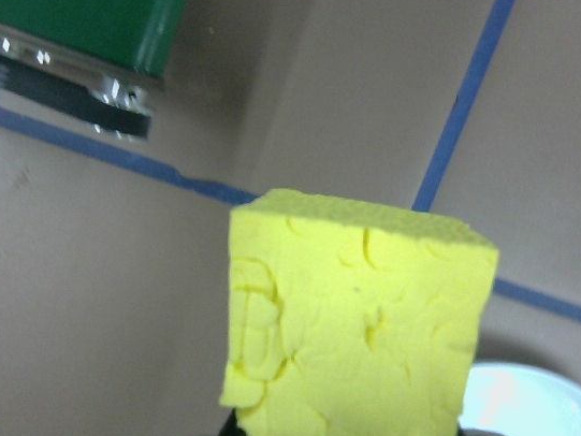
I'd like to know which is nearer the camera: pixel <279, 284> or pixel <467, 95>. pixel <279, 284>
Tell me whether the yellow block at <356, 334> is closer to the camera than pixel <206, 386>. yes
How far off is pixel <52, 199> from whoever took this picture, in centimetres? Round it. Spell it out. twenty-eight centimetres
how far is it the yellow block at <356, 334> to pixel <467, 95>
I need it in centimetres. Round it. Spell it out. nineteen centimetres
